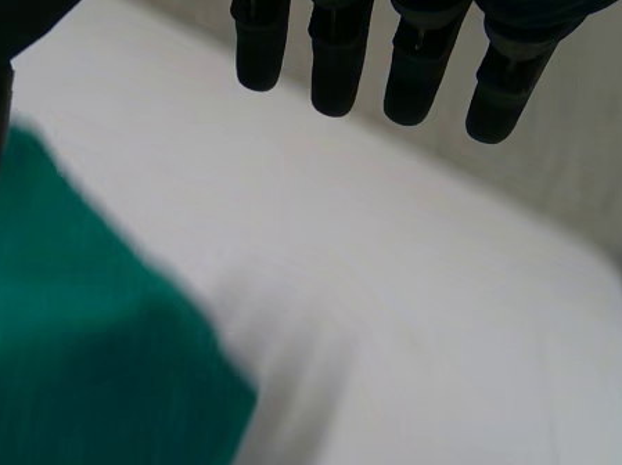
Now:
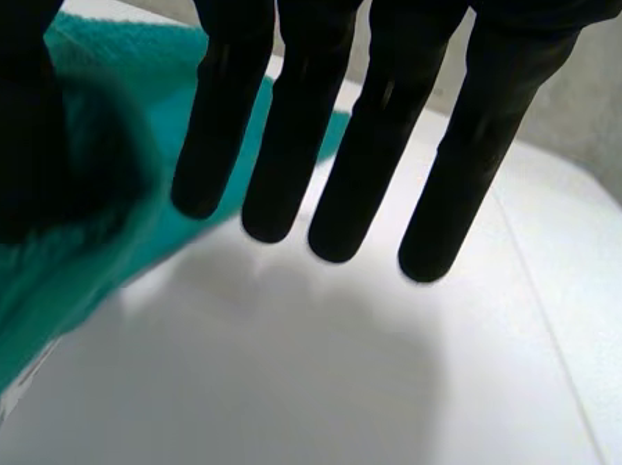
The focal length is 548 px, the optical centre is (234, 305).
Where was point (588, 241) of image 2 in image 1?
[597, 361]
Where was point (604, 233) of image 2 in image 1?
[612, 353]
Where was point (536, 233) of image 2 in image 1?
[560, 353]
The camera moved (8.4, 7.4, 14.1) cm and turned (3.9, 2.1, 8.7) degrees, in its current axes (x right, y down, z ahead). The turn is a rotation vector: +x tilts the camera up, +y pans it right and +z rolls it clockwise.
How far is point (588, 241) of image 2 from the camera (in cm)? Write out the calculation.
In image 1: (597, 361)
Lens distortion: small
With the camera's turn undone = (597, 361) rotated by (-3.9, -2.1, -8.7) degrees = (578, 344)
Disparity in y = 344 − 241 = 103 px
Pixels from centre = 344 − 305 = 39 px
Depth = (focal length × move down − pixels from centre × move ahead) ÷ disparity = (548 × 7.4 − 39 × 14.1) ÷ 103 = (4055.2 − 549.9) ÷ 103 = 3505.3 ÷ 103 = 34.0 cm
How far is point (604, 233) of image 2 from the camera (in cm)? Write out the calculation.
In image 1: (612, 353)
Lens distortion: small
With the camera's turn undone = (612, 353) rotated by (-3.9, -2.1, -8.7) degrees = (590, 334)
Disparity in y = 334 − 233 = 101 px
Pixels from centre = 334 − 305 = 29 px
Depth = (focal length × move down − pixels from centre × move ahead) ÷ disparity = (548 × 7.4 − 29 × 14.1) ÷ 101 = (4055.2 − 408.9) ÷ 101 = 3646.3 ÷ 101 = 36.1 cm
